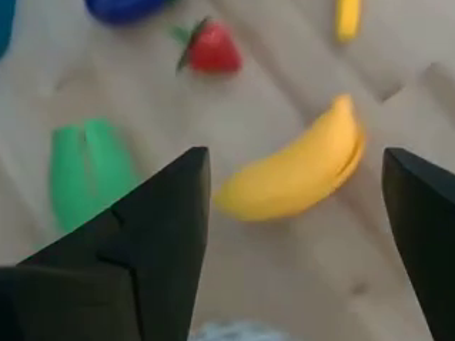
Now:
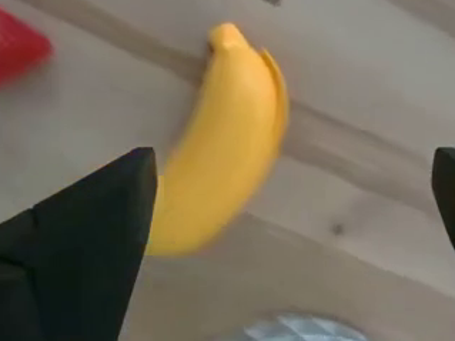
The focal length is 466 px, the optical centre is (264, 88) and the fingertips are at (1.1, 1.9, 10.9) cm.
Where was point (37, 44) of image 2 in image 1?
[235, 59]
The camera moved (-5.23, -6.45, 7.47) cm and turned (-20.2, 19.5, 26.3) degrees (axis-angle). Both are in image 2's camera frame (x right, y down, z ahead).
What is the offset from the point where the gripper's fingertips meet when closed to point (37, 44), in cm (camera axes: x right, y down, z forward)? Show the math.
In image 1: (235, 59)
Lens distortion: small
Corrected for the turn = (235, 59) rotated by (20.2, -19.5, -26.3) degrees = (5, -63)
Parallax in y = -63 - 44 = -107 px
Pixels from centre = -63 - 88 = -151 px
Depth = (focal length * move down - pixels from centre * move ahead) / parallax = (466 * (-6.45) - (-151) * 7.47) / (-107) = (-3005.7 - (-1127.97)) / (-107) = -1877.73 / (-107) = 17.5 cm
Right of the camera = (x - centre x) * depth / focal length = (37 - 264) * 17.5 / 466 = -8.5 cm
Down from the camera = (y - centre y) * depth / focal length = (44 - 88) * 17.5 / 466 = -1.7 cm
Offset = (right, down, depth) - fingertips = (-8.5, -1.7, 17.5) - (1.1, 1.9, 10.9) = (-9.6, -3.6, 6.6) cm
If I closed now, would that point be between the fingertips? no
